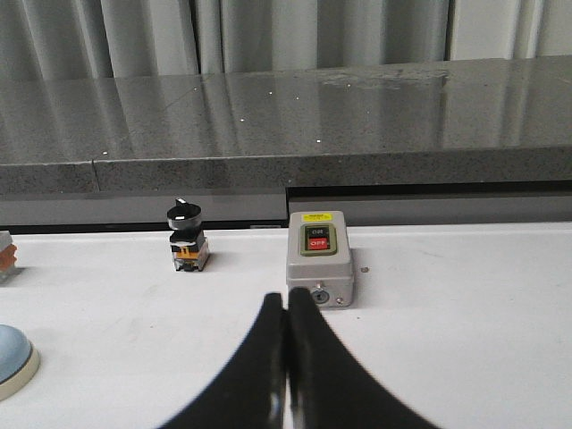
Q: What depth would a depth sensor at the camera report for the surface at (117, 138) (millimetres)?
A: 588 mm
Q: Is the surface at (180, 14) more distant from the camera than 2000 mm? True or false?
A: False
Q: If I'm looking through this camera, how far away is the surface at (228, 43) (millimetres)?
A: 1045 mm
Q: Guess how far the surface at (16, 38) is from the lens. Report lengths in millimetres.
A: 1118 mm
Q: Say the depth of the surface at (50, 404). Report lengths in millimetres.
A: 321 mm
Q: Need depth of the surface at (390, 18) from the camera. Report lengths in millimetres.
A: 1021 mm
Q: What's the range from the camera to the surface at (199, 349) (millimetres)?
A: 363 mm
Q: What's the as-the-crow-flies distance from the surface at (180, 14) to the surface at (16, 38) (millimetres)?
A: 451 mm
